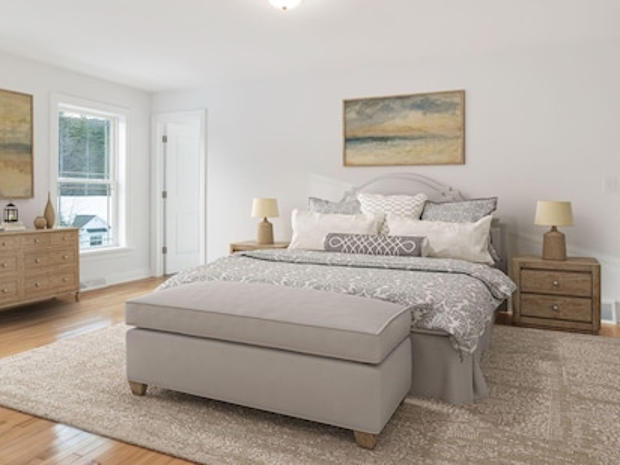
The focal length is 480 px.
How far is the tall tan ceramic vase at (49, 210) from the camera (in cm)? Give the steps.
Endpoints: (48, 191), (49, 228)
Actual size: about 35.9 cm
Size in pixels = sqrt((49 - 48)^2 + (228 - 191)^2) = 37 px
Depth = focal length * actual size / size in pixels = 480 * 35.9 / 37 = 465.7 cm
